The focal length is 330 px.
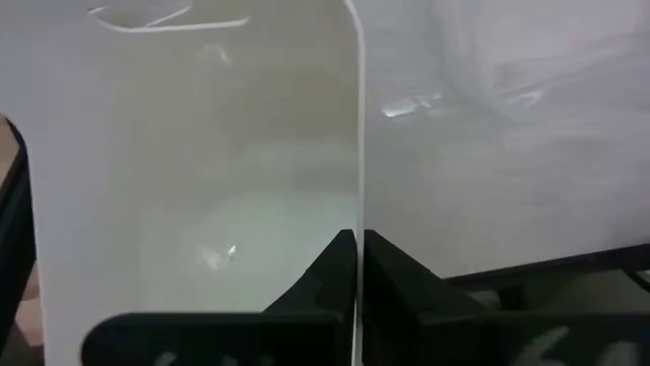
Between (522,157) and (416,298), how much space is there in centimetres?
23.3

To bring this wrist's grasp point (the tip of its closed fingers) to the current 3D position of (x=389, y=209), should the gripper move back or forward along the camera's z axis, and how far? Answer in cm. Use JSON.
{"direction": "forward", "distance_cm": 15.9}

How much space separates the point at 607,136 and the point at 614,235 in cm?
8.1

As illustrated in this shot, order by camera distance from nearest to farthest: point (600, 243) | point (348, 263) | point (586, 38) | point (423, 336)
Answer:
point (423, 336)
point (348, 263)
point (586, 38)
point (600, 243)

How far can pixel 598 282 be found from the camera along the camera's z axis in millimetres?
262

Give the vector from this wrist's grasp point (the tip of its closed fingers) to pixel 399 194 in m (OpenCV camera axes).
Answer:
(0.047, -0.012, 0.155)

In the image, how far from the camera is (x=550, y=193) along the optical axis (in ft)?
0.837

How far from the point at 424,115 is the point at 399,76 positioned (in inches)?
1.34

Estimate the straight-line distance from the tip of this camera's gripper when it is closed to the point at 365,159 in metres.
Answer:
0.156

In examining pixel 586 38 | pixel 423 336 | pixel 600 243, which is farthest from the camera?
pixel 600 243

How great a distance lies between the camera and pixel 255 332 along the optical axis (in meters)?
0.034

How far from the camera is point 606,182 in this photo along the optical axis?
24.9cm

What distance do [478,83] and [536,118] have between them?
5.1 cm

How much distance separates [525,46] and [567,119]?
0.205 feet

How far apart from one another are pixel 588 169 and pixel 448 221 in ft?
0.362

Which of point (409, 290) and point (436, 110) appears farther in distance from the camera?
point (436, 110)

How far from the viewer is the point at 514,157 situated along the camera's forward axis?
0.819ft

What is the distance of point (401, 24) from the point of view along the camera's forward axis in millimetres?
230

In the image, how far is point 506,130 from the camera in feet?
0.803

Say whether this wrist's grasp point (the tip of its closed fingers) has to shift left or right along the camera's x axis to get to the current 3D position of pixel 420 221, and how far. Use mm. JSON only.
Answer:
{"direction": "right", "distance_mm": 66}

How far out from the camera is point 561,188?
25.4 centimetres

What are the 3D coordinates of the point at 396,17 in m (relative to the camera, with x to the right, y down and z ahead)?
(0.048, -0.118, 0.229)

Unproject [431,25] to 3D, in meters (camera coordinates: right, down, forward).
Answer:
(0.072, -0.112, 0.229)

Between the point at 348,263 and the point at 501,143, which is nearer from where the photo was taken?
the point at 348,263

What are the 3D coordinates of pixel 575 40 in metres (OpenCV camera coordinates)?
(0.171, -0.101, 0.225)

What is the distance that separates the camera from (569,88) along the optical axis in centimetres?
23.3
